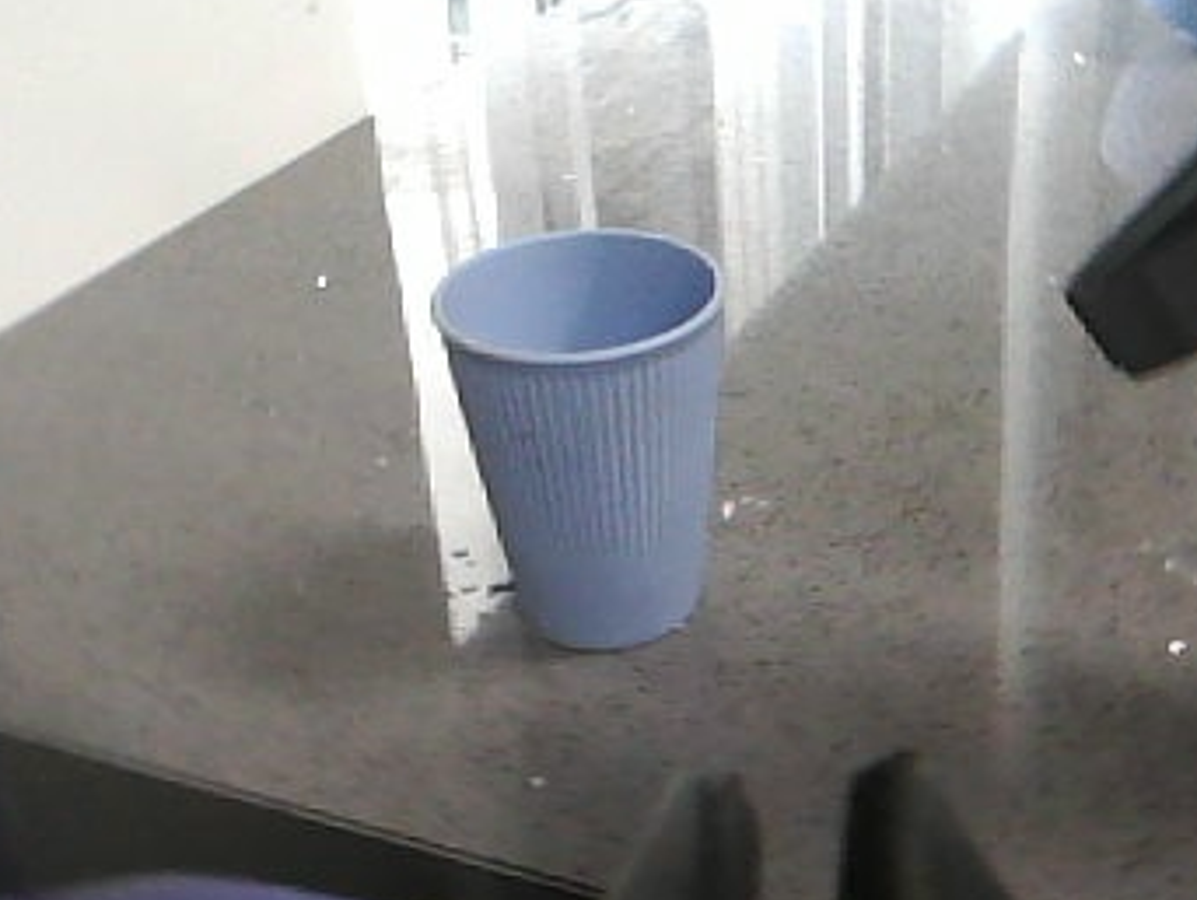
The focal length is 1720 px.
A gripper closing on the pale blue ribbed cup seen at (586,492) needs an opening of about 6.9 cm.
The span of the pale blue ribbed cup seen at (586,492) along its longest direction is 12.4 cm.
